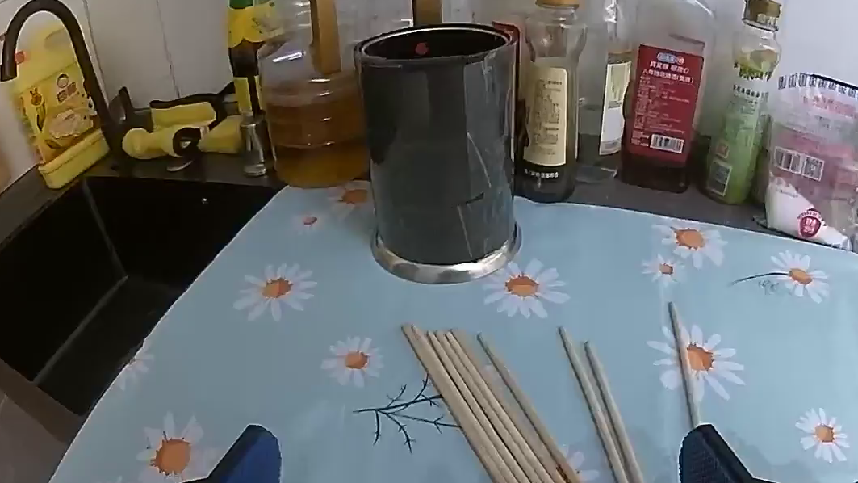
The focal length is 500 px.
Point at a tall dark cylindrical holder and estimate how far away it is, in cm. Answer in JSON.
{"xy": [436, 87], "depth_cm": 27.2}
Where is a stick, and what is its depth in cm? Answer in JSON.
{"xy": [610, 405], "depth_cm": 27.7}
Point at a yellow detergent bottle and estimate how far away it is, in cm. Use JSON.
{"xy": [68, 138], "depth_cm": 51.8}
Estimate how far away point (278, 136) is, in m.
0.439
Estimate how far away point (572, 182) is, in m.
0.441
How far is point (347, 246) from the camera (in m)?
0.401
